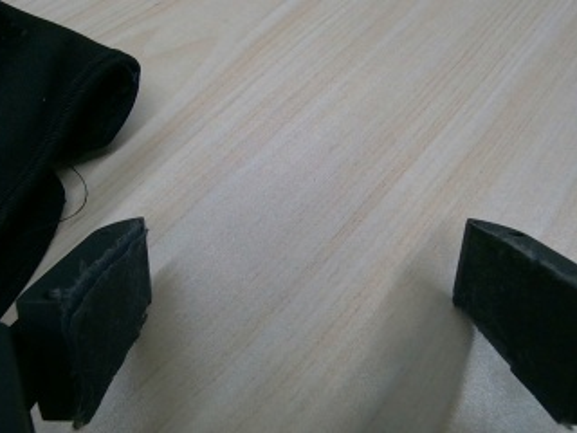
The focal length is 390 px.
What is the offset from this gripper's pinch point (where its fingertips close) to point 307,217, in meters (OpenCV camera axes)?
(0.002, -0.007, 0.003)

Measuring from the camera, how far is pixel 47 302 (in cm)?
5.7

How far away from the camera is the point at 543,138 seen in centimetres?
13.5

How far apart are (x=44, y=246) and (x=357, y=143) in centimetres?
10.0

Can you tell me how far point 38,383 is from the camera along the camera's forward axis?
0.194 feet

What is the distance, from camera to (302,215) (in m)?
0.117

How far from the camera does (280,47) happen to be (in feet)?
0.491

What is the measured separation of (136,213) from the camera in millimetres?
115

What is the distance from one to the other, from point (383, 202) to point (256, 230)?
0.129ft

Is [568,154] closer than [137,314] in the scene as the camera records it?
No

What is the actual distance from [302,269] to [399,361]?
0.034 meters

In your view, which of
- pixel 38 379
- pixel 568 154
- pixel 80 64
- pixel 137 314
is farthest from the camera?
pixel 568 154

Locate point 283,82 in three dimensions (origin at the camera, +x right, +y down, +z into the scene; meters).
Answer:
(-0.002, -0.049, 0.141)

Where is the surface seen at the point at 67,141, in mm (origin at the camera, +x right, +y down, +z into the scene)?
(-66, -22, 113)

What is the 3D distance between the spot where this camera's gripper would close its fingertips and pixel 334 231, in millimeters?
10

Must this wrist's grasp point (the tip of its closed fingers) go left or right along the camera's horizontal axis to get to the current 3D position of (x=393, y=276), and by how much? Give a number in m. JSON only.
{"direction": "right", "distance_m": 0.025}

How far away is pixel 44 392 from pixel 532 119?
158mm

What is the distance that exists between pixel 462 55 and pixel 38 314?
0.525ft

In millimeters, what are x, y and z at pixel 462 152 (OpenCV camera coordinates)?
(57, -21, 131)

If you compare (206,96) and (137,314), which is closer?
(137,314)

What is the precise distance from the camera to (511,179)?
12.6 centimetres

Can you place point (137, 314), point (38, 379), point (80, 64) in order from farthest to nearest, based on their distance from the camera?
point (80, 64)
point (137, 314)
point (38, 379)

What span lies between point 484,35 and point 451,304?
11.3 cm

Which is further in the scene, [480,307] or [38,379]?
[480,307]

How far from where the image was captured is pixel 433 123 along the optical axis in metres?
0.136

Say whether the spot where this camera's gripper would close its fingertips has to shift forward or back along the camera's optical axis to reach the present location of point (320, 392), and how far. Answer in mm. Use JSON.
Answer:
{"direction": "back", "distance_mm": 19}

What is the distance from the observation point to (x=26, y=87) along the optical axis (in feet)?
0.356
